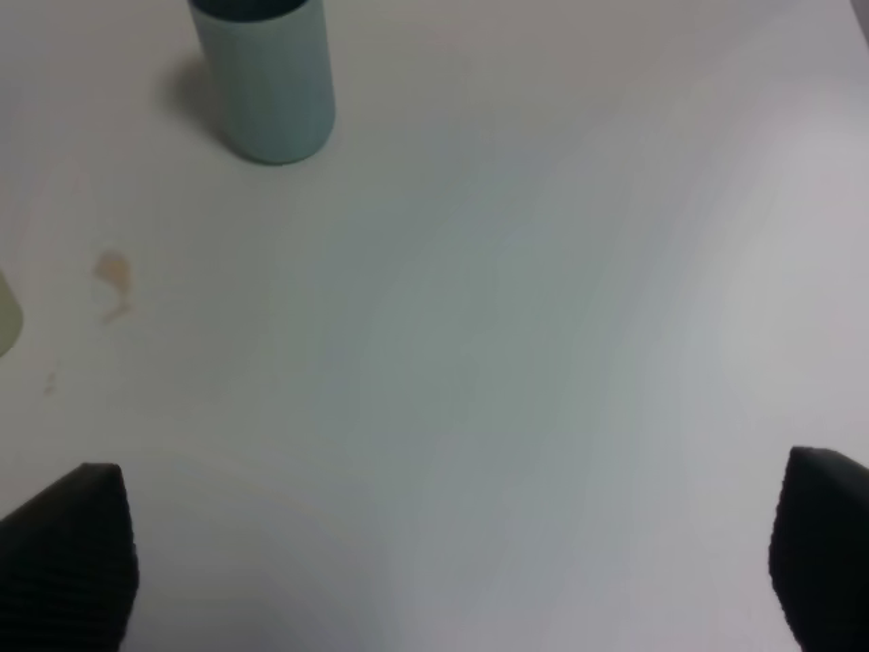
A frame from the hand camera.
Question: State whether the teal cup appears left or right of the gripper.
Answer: left

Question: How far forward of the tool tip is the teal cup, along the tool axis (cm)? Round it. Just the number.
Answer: 32

